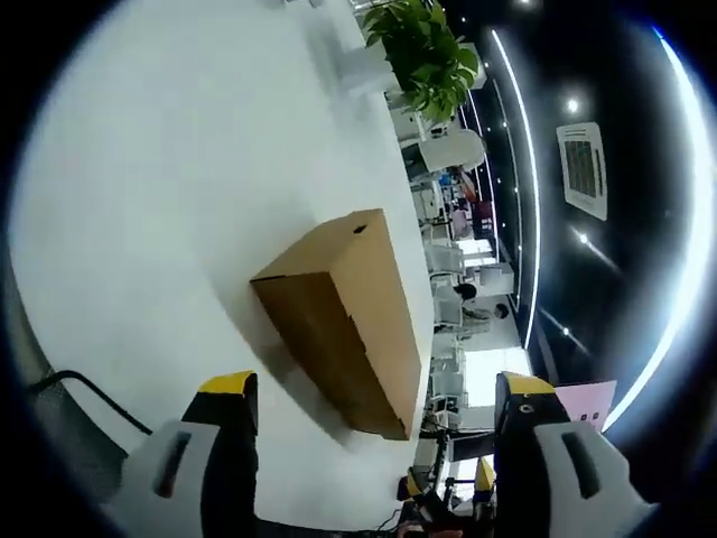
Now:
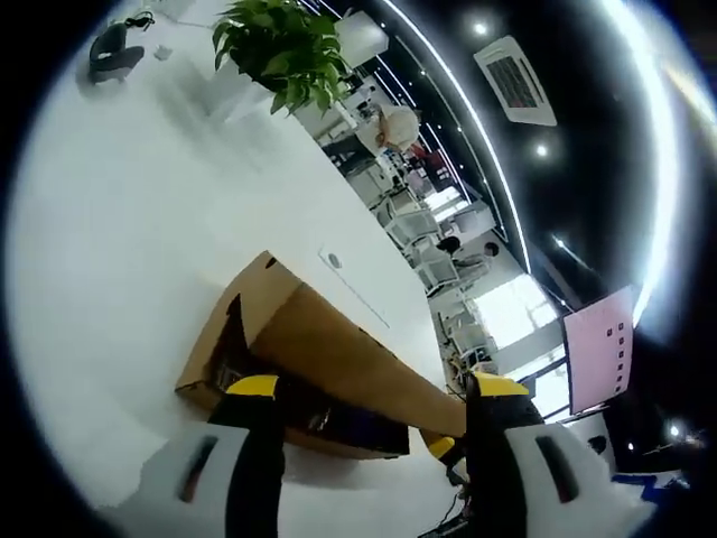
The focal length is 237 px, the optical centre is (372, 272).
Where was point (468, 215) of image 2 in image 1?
[494, 271]
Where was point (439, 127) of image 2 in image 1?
[499, 181]
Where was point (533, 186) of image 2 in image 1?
[562, 269]
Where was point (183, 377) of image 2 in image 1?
[266, 271]
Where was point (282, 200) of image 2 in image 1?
[370, 180]
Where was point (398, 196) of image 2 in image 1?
[438, 227]
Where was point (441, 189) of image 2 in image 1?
[478, 238]
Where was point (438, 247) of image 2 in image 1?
[455, 288]
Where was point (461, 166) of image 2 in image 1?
[503, 224]
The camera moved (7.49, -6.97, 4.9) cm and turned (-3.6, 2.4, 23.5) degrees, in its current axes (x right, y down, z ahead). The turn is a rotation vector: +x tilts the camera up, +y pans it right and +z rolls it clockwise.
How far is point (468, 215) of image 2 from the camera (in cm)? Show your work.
Match in image 1: (494, 271)
Lens distortion: too large to triangulate
Estimated depth ≈ 351.1 cm
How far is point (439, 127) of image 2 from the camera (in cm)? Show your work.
Match in image 1: (499, 181)
Lens distortion: too large to triangulate
Estimated depth ≈ 553.6 cm
